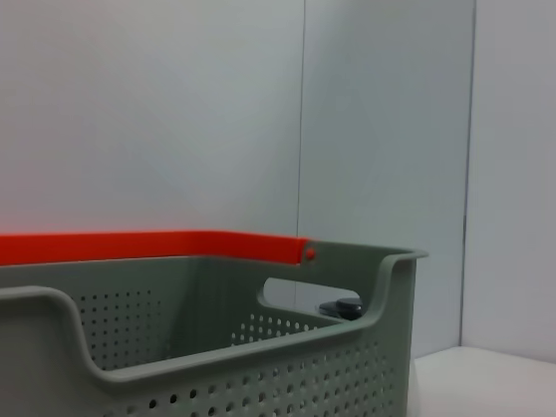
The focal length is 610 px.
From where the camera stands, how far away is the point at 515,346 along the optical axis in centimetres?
91.0

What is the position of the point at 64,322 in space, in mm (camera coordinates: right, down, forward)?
(-78, 42, 220)

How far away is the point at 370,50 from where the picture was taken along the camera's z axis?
76.2 centimetres

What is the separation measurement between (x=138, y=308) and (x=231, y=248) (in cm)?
10.0

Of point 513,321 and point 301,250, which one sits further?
point 513,321

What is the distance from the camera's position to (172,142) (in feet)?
1.876

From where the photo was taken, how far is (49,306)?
21.6cm

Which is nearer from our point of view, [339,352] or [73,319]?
[73,319]

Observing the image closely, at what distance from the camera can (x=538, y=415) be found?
667mm

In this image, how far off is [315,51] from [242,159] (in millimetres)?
164

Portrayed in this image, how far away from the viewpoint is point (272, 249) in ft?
1.763

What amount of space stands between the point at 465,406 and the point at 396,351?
13.79 inches

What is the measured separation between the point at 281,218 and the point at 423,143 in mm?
291

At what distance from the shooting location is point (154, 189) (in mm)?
561

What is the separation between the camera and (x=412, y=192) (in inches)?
33.27

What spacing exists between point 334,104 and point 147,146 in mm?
260

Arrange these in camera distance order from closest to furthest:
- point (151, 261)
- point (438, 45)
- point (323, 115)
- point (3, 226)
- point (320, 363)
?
point (320, 363), point (3, 226), point (151, 261), point (323, 115), point (438, 45)

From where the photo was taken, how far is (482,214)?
0.934 m

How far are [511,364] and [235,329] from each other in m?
0.486

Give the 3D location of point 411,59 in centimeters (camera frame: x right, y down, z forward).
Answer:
(17.8, -20.0, 82.2)

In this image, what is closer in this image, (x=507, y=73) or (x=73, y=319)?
(x=73, y=319)

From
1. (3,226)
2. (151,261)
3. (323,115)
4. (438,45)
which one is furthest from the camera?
(438,45)

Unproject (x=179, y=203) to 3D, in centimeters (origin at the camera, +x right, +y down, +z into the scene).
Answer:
(-9.4, -0.5, 58.0)
